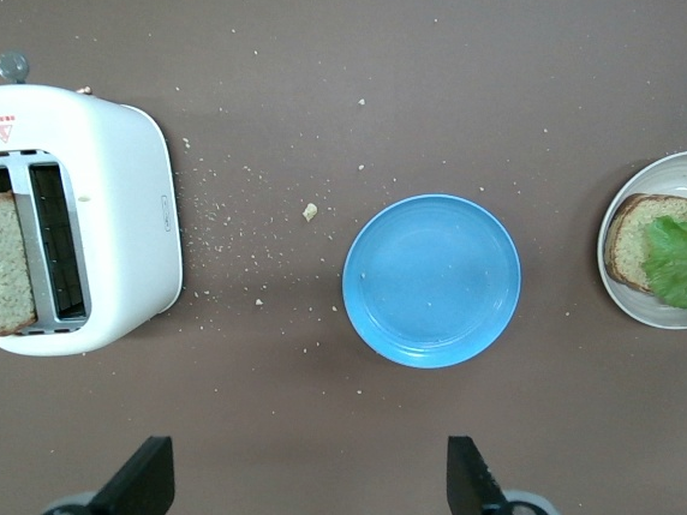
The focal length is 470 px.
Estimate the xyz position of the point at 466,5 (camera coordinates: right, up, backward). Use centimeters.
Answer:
(12.8, 26.3, -48.9)

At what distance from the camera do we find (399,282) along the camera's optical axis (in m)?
0.53

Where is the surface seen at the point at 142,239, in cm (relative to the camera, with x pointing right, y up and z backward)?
(-18.4, 1.6, -42.4)

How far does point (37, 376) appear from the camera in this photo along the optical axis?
22.05 inches

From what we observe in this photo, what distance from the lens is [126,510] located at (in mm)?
115

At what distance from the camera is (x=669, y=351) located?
0.55 meters

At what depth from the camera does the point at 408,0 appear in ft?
1.60

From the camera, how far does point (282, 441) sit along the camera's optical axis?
57.4 centimetres

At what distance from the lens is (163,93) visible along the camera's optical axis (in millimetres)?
505

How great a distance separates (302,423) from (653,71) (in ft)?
1.84

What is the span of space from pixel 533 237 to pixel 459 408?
224 mm

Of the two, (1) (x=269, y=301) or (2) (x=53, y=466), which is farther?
(2) (x=53, y=466)

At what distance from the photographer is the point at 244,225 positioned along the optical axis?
52.9cm

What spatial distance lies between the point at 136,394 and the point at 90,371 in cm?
6.1

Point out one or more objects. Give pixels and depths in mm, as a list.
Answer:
- white toaster [115,207]: 382 mm

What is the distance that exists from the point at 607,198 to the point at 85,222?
1.722 feet
